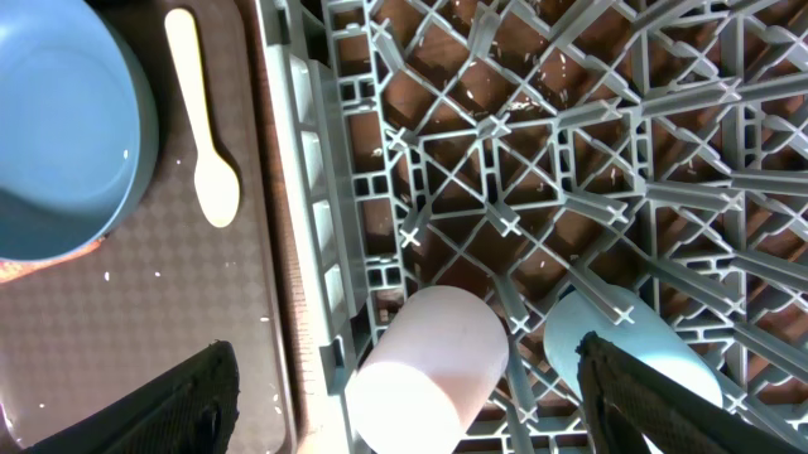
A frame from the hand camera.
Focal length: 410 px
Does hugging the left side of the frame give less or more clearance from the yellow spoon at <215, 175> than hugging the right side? Less
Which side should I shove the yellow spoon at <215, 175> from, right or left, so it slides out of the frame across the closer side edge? Right
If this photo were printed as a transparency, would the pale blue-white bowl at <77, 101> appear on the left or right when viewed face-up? Left
